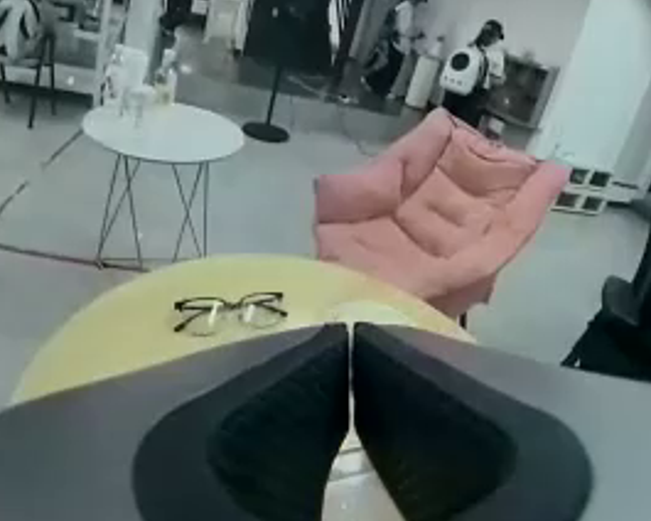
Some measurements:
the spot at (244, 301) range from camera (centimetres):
51.9
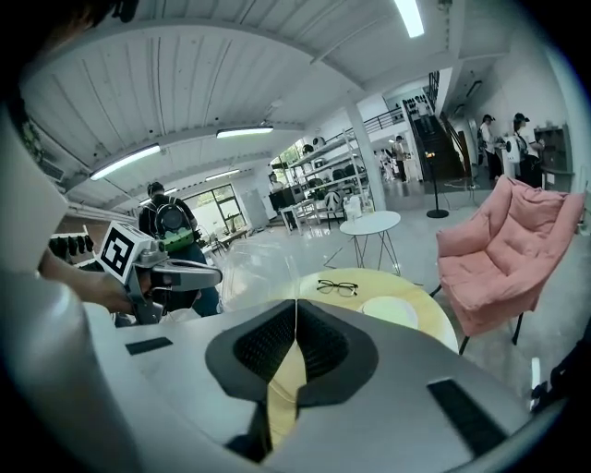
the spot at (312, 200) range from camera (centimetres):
376.5
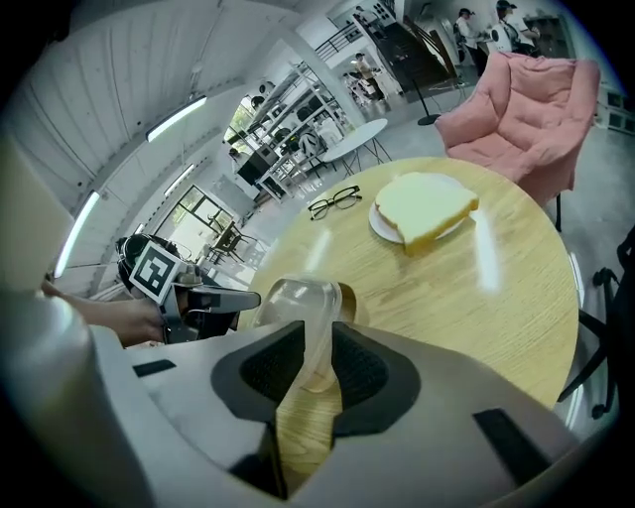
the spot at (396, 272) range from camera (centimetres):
17.6
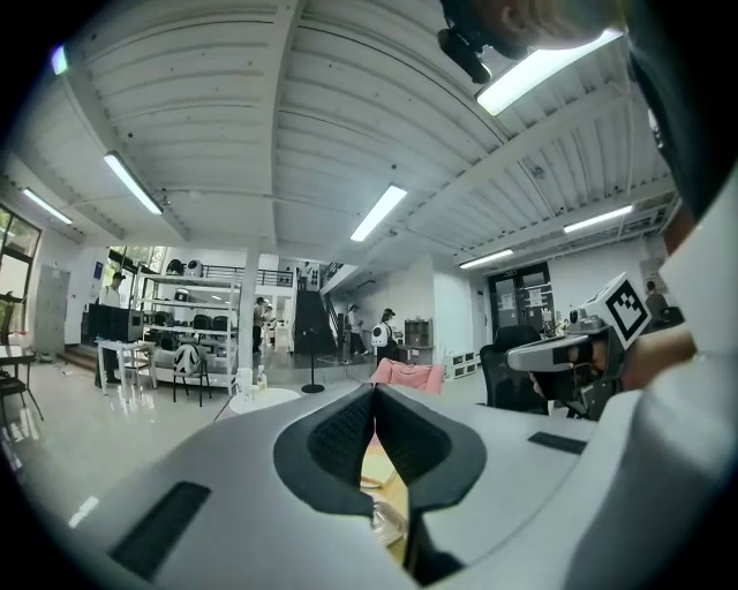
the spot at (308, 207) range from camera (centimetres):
240.3
